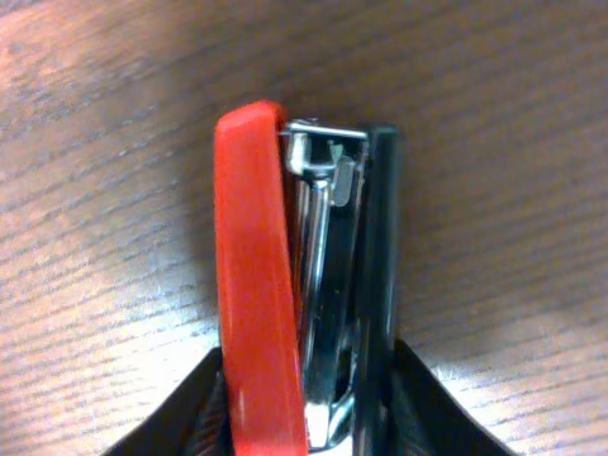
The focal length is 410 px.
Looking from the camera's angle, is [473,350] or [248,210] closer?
[248,210]

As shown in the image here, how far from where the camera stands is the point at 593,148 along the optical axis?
3.14 inches

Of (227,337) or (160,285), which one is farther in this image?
(160,285)

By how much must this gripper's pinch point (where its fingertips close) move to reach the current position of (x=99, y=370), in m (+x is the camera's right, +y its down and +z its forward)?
(-0.054, 0.002, 0.011)

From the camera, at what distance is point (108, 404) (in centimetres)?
10.9

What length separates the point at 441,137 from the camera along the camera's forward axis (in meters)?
0.082

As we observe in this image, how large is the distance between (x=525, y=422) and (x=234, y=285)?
0.267 ft

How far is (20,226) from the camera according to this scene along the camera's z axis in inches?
3.78

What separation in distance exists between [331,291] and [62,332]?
72 mm

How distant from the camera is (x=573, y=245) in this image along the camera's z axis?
0.086 metres

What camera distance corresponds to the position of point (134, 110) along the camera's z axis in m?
0.086

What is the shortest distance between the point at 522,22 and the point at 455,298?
57mm

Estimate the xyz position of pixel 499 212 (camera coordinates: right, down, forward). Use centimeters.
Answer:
(4.1, -0.3, 8.5)

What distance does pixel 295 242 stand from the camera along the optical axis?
0.257 ft

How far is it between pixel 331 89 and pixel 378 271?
3.7cm

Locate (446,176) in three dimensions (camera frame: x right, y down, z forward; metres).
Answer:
(0.029, -0.011, 0.084)

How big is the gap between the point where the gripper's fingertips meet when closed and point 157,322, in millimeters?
39

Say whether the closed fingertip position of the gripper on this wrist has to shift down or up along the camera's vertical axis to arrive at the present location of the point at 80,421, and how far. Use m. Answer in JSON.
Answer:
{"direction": "down", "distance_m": 0.018}

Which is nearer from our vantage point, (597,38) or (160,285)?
(597,38)

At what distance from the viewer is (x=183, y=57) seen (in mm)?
82

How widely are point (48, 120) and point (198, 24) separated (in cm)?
3.9

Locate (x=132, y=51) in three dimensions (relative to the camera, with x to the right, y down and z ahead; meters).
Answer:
(-0.034, -0.035, 0.082)

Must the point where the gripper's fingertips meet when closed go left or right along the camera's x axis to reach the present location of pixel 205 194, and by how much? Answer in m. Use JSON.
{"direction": "left", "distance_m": 0.023}

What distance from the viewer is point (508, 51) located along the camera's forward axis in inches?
3.00

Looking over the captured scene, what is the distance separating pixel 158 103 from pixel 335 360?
63 mm
